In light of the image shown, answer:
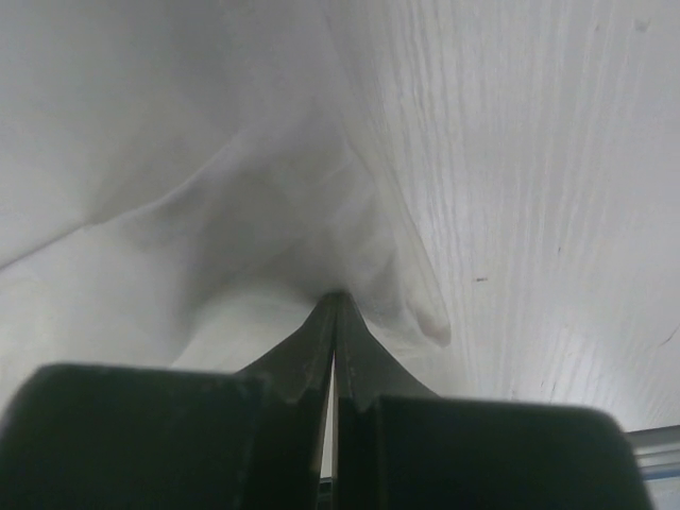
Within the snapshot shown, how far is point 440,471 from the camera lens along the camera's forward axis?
0.112ft

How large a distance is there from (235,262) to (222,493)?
0.109 meters

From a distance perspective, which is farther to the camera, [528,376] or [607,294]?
[528,376]

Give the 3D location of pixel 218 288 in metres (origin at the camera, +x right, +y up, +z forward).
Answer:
(-0.043, -0.010, 0.145)

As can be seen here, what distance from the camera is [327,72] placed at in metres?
0.097

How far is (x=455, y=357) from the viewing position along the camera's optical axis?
7.25 inches

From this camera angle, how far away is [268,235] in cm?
13.1

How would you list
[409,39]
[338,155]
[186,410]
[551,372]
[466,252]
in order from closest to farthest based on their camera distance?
[186,410]
[409,39]
[338,155]
[466,252]
[551,372]

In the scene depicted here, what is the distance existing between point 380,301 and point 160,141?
90 millimetres

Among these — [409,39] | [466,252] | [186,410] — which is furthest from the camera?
[466,252]

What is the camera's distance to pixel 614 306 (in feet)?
0.553

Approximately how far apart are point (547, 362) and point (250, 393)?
19.4 cm

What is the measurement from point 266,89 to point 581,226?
0.355 ft

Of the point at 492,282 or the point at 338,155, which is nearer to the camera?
the point at 338,155

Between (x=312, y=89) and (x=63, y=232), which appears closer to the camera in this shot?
(x=312, y=89)

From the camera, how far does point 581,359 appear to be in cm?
19.6

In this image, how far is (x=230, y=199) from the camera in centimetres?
12.0

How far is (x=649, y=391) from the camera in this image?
0.746 ft

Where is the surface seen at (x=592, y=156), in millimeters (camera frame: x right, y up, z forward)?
(71, 30, 117)

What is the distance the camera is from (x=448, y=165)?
11.4 centimetres

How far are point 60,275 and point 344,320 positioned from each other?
9.4 centimetres

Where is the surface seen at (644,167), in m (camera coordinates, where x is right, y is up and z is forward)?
(0.090, 0.028, 0.121)
